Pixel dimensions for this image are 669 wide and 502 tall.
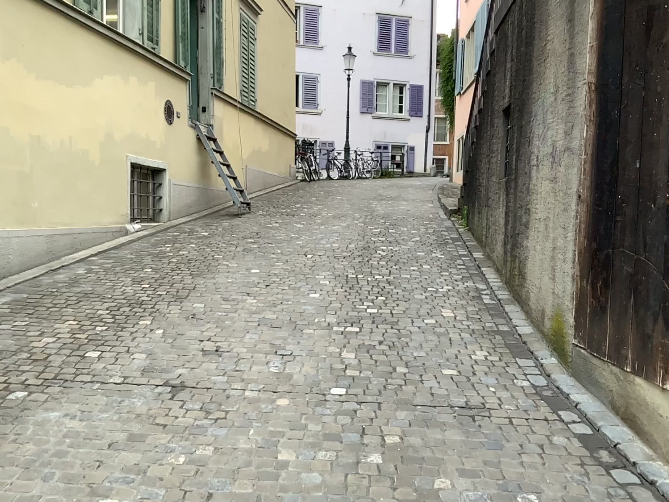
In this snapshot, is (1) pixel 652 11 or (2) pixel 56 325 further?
(2) pixel 56 325

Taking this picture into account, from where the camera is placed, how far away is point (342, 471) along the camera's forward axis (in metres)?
3.05

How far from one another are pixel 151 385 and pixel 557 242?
285 cm

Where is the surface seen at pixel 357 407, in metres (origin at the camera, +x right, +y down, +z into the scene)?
(0.13, 0.88, 3.77)

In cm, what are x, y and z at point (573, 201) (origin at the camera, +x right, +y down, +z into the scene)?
(153, -32, 434)

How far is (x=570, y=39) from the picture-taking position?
454cm

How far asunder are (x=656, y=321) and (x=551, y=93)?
2.26 meters

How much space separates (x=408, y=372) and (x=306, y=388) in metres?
0.74

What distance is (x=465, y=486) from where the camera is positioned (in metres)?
2.97

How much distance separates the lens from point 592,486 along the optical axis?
3018 millimetres

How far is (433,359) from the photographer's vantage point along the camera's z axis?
15.2 ft

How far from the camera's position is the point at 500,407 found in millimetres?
3899

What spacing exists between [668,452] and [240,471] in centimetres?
198

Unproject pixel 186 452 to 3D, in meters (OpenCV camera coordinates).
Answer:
(-0.70, 0.95, 3.17)

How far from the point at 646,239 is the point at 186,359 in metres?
2.82

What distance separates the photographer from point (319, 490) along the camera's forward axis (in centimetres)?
288

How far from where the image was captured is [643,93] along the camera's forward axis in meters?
3.45

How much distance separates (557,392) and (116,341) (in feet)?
9.68

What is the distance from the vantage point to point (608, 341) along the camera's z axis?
3.79 metres
